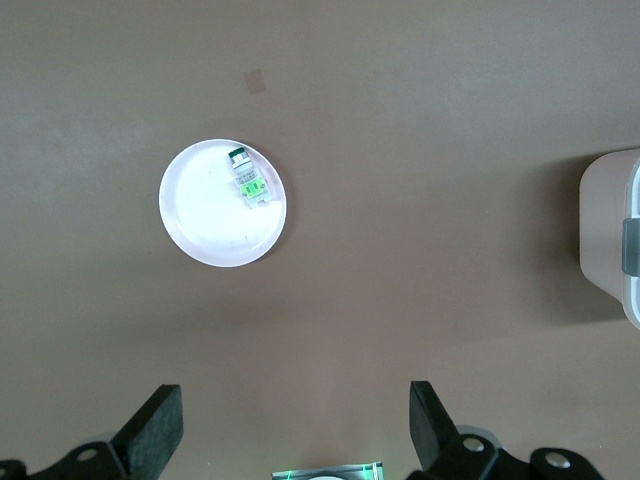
- the spot at (108, 237) depth estimate: 59.0 cm
- the spot at (162, 54) camera range: 52.9 cm
- table (x, y): (295, 425)
